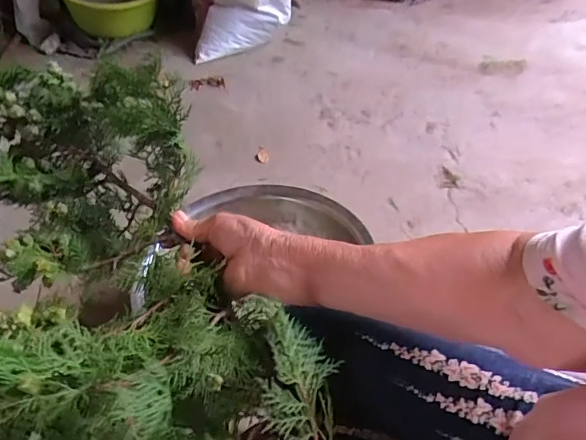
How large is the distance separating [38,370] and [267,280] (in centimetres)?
18.3

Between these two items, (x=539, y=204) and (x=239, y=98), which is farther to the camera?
(x=239, y=98)

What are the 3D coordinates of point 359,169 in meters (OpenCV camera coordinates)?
(0.175, -0.134, 1.278)

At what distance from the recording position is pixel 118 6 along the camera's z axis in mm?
1641

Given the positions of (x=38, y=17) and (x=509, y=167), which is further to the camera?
(x=38, y=17)

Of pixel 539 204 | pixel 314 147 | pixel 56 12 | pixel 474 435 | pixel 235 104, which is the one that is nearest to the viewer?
pixel 474 435

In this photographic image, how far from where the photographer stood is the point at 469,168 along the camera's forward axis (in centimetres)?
122.1

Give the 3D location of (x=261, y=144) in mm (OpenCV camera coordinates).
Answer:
(-92, -213, 1341)

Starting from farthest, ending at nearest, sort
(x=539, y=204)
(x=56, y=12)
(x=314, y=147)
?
(x=56, y=12)
(x=314, y=147)
(x=539, y=204)

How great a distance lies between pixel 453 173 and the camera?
4.011ft

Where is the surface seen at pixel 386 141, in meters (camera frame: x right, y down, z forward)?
(0.265, -0.224, 1.388)

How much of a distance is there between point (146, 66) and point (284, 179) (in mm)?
810

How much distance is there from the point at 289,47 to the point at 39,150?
1.469 meters

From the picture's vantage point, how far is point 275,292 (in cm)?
39.9

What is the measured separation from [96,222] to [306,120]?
100.6 cm

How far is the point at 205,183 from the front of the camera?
1302 millimetres

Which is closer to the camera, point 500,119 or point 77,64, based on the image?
point 500,119

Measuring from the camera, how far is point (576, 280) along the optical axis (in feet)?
0.957

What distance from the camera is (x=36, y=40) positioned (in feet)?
5.766

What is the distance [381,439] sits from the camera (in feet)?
1.360

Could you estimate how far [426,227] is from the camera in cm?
113.4

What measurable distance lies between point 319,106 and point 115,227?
3.598 feet

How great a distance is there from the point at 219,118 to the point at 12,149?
98.4 centimetres
